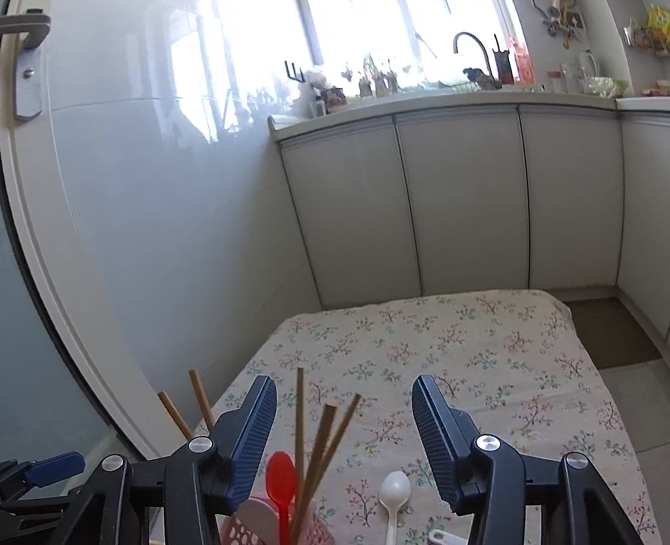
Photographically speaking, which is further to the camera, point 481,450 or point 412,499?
point 412,499

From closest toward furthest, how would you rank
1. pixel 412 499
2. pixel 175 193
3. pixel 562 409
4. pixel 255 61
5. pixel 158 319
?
pixel 412 499 → pixel 562 409 → pixel 158 319 → pixel 175 193 → pixel 255 61

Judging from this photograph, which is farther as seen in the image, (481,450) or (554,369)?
(554,369)

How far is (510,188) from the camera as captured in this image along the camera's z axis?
867 millimetres

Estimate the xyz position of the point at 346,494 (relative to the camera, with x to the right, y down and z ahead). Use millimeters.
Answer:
(11, 248, 291)

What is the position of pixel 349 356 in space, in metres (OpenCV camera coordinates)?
(0.026, 0.146, 0.534)

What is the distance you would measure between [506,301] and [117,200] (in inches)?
29.45

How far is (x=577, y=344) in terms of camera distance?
0.40 m

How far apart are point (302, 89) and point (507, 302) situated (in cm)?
124.6

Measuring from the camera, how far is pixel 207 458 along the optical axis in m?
0.07

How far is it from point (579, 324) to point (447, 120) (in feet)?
2.68

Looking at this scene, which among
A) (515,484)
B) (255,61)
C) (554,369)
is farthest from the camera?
(255,61)

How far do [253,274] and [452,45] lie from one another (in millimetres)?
1185

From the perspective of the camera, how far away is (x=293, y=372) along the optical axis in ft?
1.73

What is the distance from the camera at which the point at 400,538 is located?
0.743ft

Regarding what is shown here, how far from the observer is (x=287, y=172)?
106.1cm

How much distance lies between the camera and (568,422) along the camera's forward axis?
11.11 inches

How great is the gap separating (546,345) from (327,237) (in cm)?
82.9

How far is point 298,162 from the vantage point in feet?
3.40

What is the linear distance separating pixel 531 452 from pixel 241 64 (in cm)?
116.3

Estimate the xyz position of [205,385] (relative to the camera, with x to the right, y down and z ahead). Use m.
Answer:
(-0.284, 0.240, 0.614)

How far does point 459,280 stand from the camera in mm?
1047
